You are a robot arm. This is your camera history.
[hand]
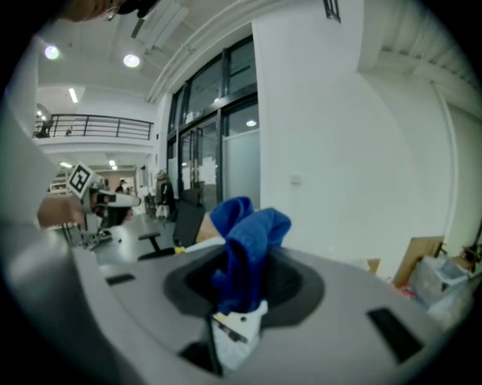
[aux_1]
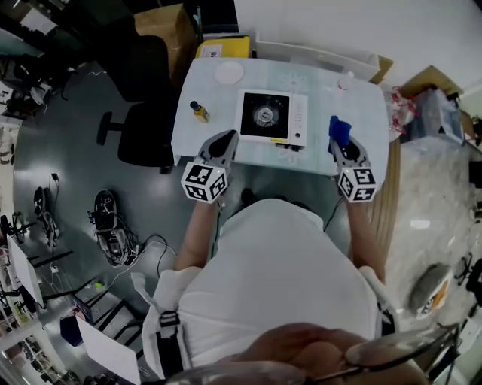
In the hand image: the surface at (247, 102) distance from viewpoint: 1.6 m
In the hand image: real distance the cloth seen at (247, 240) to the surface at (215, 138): 2.3 m
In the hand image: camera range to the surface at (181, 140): 2.9 m
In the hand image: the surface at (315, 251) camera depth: 1.0 m
